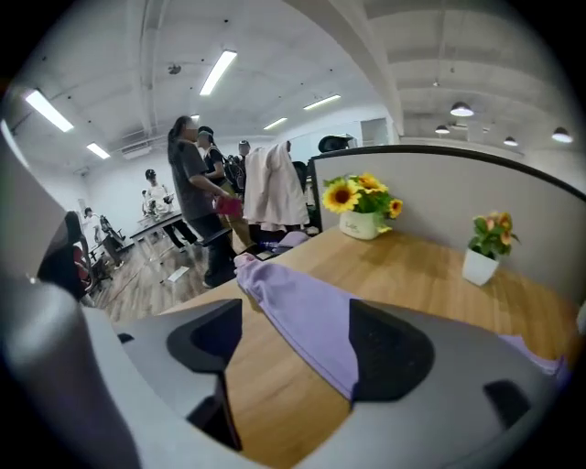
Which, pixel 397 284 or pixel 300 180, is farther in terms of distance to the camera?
pixel 300 180

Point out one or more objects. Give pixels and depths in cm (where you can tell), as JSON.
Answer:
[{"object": "sleeve", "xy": [308, 320], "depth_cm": 18.9}, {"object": "sunflower pot", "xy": [362, 210], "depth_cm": 33.6}, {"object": "small plant pot", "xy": [485, 249]}]

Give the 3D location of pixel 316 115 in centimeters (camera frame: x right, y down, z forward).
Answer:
(78.3, -409.3, 397.2)

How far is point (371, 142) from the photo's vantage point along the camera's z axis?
11.733 ft

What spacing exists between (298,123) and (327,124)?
1.144 meters

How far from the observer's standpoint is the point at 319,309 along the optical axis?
20.5 centimetres

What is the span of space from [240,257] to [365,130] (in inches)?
198.94

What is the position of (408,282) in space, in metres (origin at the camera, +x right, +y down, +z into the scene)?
(0.217, 0.096, 0.208)

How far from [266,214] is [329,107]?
496.5 cm

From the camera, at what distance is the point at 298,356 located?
0.472 ft

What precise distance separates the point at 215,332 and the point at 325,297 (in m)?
0.204

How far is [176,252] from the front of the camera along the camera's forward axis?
2204 mm

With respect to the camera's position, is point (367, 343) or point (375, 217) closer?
point (367, 343)

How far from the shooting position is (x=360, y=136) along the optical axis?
367.6 cm

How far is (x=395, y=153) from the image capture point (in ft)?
1.036

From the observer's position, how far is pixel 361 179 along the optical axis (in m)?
0.337

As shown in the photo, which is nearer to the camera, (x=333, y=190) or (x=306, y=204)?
(x=333, y=190)

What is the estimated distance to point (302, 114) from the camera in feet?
13.498
